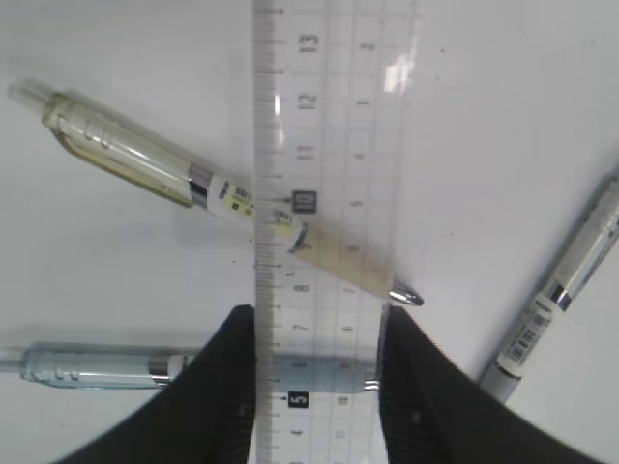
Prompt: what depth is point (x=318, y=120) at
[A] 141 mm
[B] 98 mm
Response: B

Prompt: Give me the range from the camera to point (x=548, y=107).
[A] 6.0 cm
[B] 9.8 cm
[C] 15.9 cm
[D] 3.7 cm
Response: C

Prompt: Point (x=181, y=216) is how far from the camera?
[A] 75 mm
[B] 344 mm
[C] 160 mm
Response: C

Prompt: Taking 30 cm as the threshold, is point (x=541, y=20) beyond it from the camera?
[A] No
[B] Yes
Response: A

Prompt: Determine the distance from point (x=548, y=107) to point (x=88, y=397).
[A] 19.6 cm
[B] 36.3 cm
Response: A

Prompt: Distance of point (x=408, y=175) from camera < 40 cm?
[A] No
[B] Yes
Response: B

